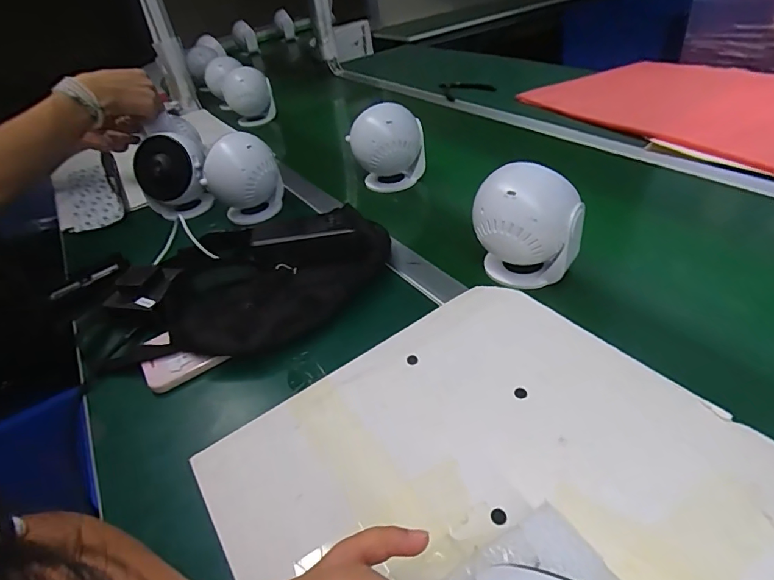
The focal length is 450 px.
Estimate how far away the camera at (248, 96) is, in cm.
109.7
